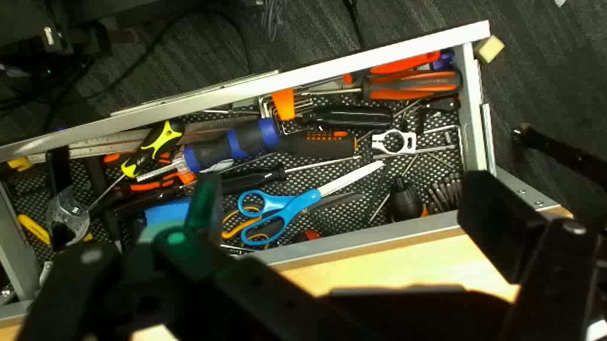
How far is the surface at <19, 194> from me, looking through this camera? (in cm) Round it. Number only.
59
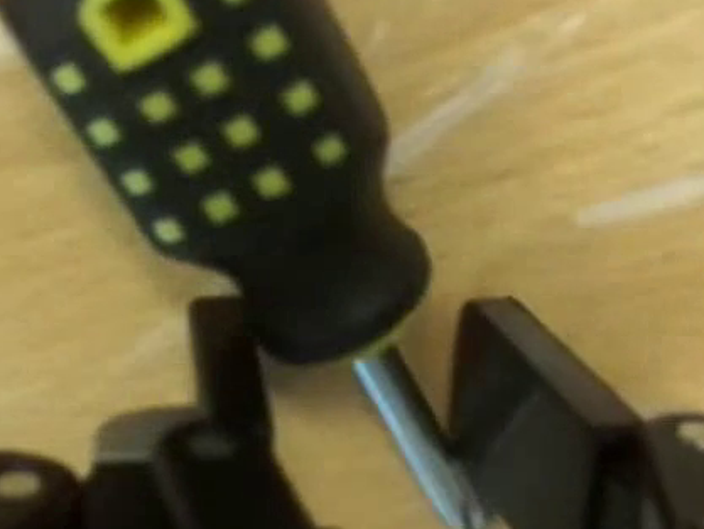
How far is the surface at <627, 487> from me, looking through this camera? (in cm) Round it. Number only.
13
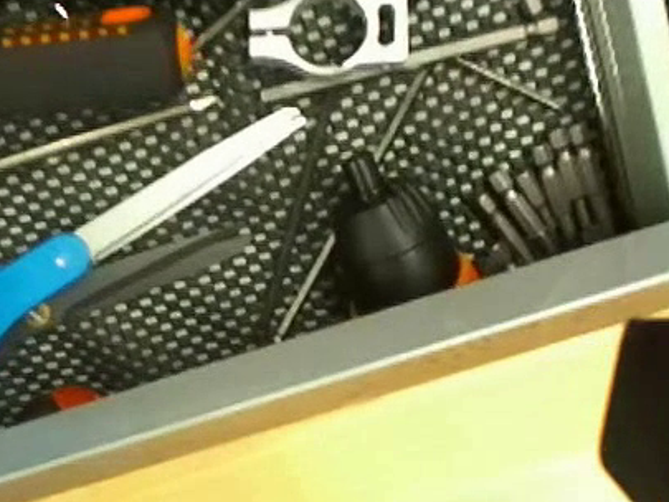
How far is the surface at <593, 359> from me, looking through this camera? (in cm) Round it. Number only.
41
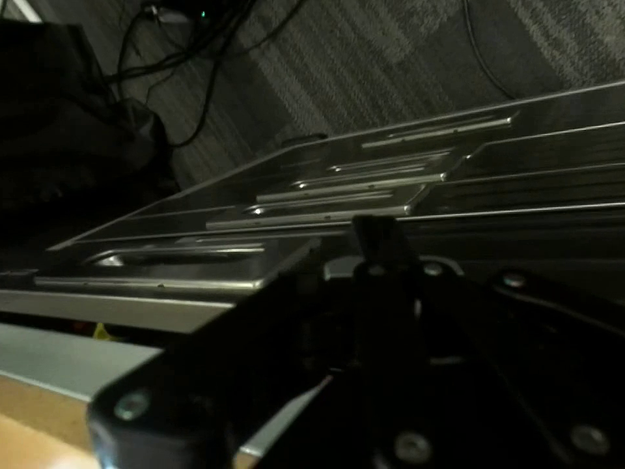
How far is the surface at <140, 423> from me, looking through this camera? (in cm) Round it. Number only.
8
